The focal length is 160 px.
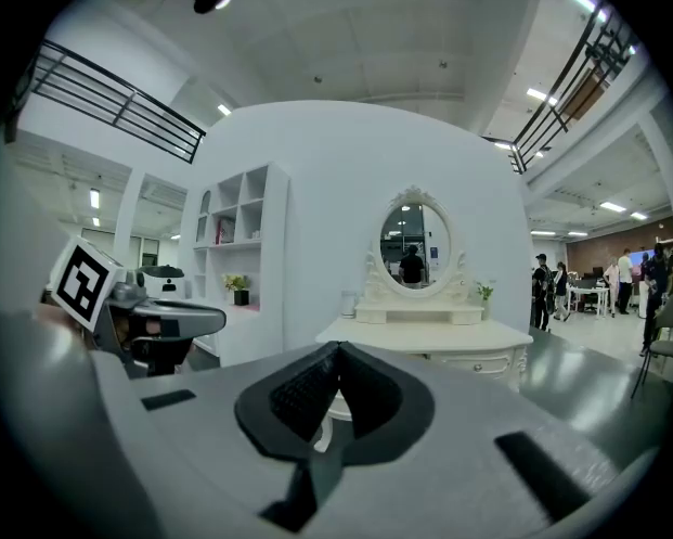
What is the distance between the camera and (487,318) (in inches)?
29.50

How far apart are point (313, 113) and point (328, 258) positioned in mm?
1551

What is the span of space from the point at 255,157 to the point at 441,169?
1.80 meters

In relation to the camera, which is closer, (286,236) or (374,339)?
(374,339)

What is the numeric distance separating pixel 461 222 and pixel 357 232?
716 mm

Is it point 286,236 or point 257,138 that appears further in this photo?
point 257,138

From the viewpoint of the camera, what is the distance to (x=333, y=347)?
101 mm

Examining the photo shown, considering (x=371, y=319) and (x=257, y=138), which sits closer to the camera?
(x=371, y=319)

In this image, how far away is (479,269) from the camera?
0.85 meters

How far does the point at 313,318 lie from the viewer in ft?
3.91

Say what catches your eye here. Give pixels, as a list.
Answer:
- oval mirror [414,244]

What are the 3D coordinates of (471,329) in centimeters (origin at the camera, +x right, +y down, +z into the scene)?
(69.3, 31.6, 67.0)

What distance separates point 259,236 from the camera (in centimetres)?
115.3

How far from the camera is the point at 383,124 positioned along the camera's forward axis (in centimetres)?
106.6

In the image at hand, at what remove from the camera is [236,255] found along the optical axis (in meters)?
1.41

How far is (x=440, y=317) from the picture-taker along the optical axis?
87.2cm

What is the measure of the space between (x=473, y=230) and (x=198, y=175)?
338.7cm

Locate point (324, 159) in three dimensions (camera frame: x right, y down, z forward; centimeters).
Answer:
(-10.4, -91.8, 120.3)
